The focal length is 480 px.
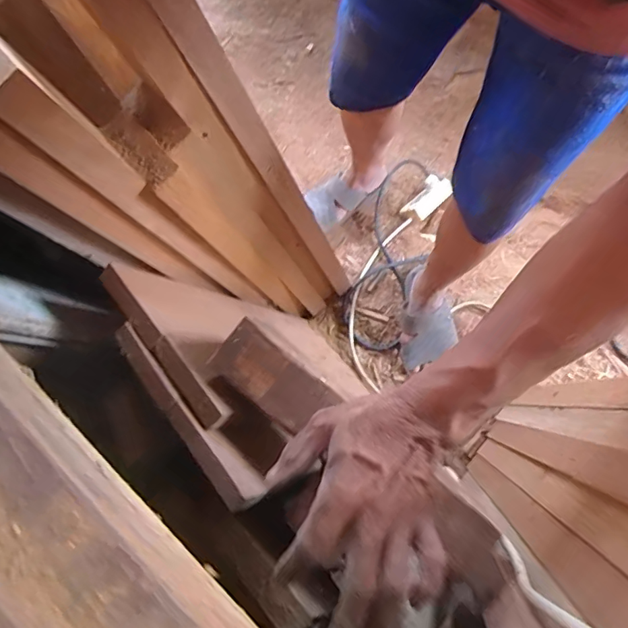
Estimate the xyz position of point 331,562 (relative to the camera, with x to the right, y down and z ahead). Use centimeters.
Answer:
(1.2, 16.9, 32.3)

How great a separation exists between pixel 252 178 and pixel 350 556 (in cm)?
47.6

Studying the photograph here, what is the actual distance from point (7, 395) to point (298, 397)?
0.890ft

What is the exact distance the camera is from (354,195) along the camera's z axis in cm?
111.2

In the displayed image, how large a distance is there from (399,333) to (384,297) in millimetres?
87

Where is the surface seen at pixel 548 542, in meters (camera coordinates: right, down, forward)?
(0.196, 0.192, 0.400)

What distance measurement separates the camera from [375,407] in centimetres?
35.1

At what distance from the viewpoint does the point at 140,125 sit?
505 millimetres

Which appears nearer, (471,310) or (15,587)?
(15,587)

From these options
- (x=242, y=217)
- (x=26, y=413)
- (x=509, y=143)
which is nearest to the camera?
(x=26, y=413)

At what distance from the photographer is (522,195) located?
57.3cm

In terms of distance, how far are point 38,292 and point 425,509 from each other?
0.495 meters

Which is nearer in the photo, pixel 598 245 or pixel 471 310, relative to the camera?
pixel 598 245

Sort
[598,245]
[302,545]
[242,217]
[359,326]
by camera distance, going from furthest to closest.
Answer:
[359,326]
[242,217]
[302,545]
[598,245]

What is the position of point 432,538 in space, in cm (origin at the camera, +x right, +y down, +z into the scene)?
(8.5, 16.1, 34.2)

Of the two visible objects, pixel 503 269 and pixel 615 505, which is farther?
pixel 503 269

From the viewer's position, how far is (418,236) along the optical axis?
112.3 cm

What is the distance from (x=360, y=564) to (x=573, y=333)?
0.207 m

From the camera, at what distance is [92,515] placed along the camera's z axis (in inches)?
7.49

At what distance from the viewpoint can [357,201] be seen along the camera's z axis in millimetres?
1127

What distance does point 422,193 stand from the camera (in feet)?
3.865

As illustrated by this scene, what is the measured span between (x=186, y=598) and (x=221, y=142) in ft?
1.578

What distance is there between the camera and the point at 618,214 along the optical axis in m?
0.292
